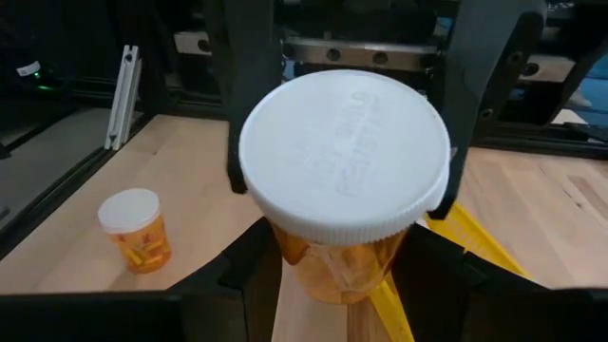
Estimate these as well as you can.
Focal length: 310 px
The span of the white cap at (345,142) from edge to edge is 4.3 cm.
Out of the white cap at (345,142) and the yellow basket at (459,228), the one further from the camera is the yellow basket.
